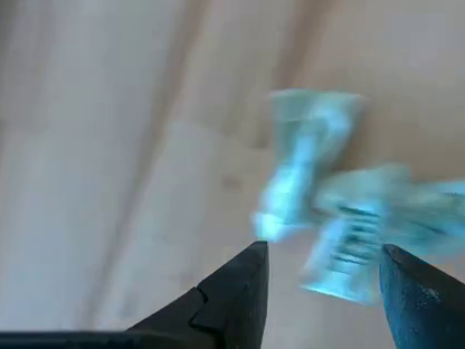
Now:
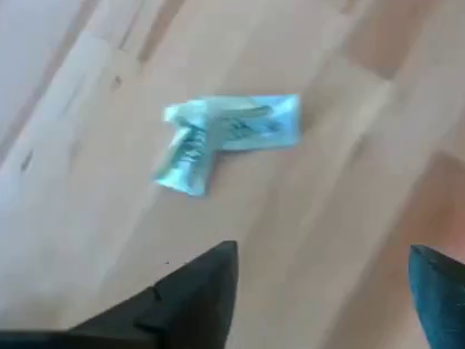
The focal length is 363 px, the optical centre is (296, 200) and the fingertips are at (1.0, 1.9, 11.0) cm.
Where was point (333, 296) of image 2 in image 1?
out of view
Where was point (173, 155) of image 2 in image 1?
[333, 250]
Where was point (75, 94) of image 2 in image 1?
[172, 207]
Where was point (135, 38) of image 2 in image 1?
[248, 114]
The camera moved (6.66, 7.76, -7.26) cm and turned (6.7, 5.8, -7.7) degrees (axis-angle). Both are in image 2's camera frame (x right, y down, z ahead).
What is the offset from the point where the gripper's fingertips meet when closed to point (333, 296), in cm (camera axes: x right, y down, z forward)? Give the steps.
In image 1: out of view, so can't triangulate
Estimated depth ≈ 22.6 cm
Right of the camera = (x - centre x) · depth / focal length = (333 - 296) · 22.6 / 363 = 2.3 cm
Down from the camera = (y - centre y) · depth / focal length = (296 - 200) · 22.6 / 363 = 6.0 cm
From the fingertips = (right, down, depth) - fingertips = (2.3, 6.0, 22.6) - (1.0, 1.9, 11.0) = (1.3, 4.1, 11.6) cm
Between the fingers? no
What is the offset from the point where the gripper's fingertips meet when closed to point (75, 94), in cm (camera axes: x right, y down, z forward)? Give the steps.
In image 1: (172, 207)
Lens distortion: small
With the camera's turn undone = (172, 207) rotated by (-6.7, -5.8, 7.7) degrees = (126, 231)
Shift in y = 231 - 94 = 137 px
Pixels from centre = 231 - 200 = 31 px
Depth = (focal length · move down - pixels from centre · move ahead) / shift = (363 · 7.76 - 31 · (-7.26)) / 137 = (2816.88 - (-225.06)) / 137 = 3041.94 / 137 = 22.2 cm
Right of the camera ≈ -13.7 cm
Down from the camera ≈ -6.5 cm
From the fingertips = (right, down, depth) - fingertips = (-13.7, -6.5, 22.2) - (1.0, 1.9, 11.0) = (-14.7, -8.4, 11.2) cm
Between the fingers? no
